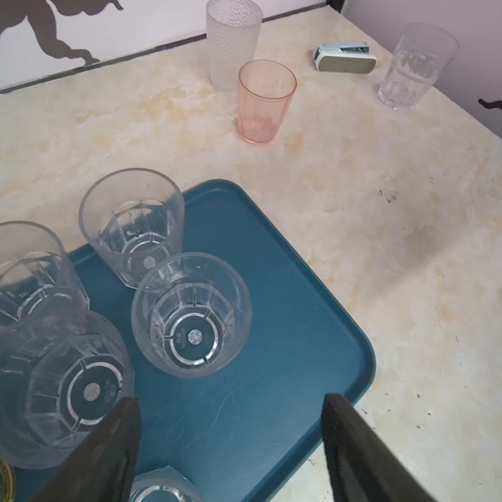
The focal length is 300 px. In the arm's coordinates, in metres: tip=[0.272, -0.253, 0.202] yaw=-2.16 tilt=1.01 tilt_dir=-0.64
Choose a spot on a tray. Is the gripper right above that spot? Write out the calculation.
Tray: pixel (230, 426)
Spot straight below the gripper: (207, 428)
Gap right in the image ≈ 0.021 m
Gap up in the image ≈ 0.002 m
Image right, in the arm's axes = (cos(yaw), sin(yaw)) = (cos(-2.16), sin(-2.16)) = (-0.556, -0.831)
Image up, in the arm's axes = (-sin(yaw), cos(yaw)) = (0.831, -0.556)
Move = gap right × image right + gap up × image up = 0.021 × (-0.556, -0.831) + 0.002 × (0.831, -0.556) = (-0.010, -0.019) m
Goal = tip + move = (0.272, -0.253) + (-0.010, -0.019) = (0.262, -0.272) m
Distance to move = √((-0.010)² + (-0.019)²) = 0.021 m
Lined up (within 0.02 m)? 0.021 ≥ 0.02, so no
